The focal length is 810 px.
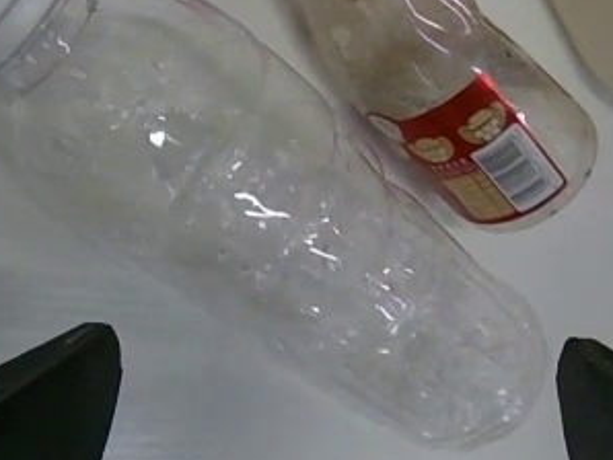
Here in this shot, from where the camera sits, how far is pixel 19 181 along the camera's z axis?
208 mm

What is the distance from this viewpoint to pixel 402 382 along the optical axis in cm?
24.0

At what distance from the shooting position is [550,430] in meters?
0.367

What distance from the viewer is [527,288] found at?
13.39 inches

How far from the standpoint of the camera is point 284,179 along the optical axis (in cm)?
20.7

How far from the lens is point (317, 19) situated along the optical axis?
233 millimetres

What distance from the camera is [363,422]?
0.293 meters

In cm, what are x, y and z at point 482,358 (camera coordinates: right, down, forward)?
(5.5, 4.0, 24.7)

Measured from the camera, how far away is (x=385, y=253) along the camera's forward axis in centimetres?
22.5

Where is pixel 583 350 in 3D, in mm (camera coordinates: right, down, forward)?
(47, 20, 133)

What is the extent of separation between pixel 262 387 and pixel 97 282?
0.068 m

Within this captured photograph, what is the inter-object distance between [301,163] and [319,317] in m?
0.044

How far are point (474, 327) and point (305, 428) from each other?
0.072 meters

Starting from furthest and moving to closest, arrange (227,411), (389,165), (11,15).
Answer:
(389,165)
(227,411)
(11,15)

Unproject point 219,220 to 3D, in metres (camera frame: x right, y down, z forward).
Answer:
(-0.021, -0.002, 0.201)

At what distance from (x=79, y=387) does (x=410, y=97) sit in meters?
0.137

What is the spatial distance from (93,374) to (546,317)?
0.255 metres

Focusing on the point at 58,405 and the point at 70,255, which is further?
the point at 70,255

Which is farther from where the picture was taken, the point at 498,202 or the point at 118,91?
the point at 498,202

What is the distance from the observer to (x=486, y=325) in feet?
0.812

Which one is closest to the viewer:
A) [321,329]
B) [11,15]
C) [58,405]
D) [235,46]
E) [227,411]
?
[58,405]

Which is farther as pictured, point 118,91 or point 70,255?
point 70,255

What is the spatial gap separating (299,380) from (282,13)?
11.9cm
